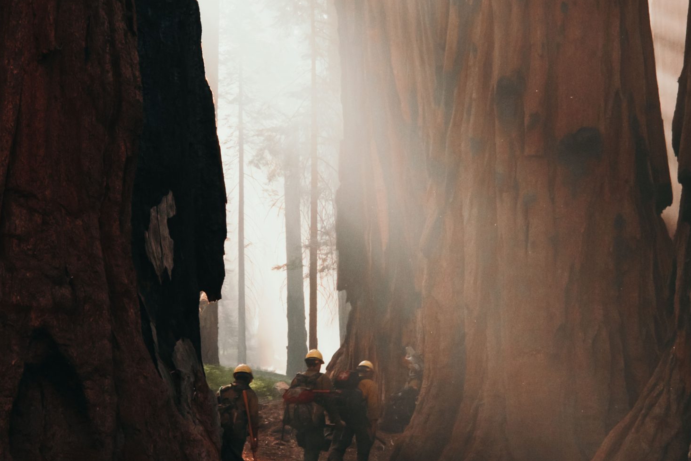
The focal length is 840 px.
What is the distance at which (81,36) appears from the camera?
192 inches

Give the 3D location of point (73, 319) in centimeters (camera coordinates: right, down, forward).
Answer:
(-150, 49, 451)

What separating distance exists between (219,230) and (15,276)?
3566 millimetres

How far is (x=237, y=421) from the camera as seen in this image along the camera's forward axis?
400 inches

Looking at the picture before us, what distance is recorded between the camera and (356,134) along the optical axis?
1454 centimetres

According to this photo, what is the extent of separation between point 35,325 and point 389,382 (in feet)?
34.8

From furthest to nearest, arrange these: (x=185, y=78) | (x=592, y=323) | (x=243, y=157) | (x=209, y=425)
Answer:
(x=243, y=157) > (x=592, y=323) > (x=185, y=78) > (x=209, y=425)

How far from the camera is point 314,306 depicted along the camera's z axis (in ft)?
76.7

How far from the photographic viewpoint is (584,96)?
972 cm

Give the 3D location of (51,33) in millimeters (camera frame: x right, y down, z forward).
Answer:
(-1678, -1125, 4664)

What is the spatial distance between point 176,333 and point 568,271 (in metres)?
4.86

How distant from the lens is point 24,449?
413cm

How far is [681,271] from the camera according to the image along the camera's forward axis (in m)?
7.67

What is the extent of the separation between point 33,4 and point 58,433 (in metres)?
2.39

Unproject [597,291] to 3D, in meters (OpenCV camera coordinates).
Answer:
(2.77, 0.68, 9.55)

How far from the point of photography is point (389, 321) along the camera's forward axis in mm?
14577

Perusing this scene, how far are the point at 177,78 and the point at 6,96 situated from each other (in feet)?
10.2

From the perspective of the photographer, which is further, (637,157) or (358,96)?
(358,96)

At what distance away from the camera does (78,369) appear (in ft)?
14.7

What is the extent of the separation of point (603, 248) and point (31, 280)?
6920 mm

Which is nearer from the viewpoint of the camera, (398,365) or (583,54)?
(583,54)

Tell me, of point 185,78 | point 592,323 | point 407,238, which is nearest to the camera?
point 185,78

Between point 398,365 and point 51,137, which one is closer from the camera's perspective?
point 51,137
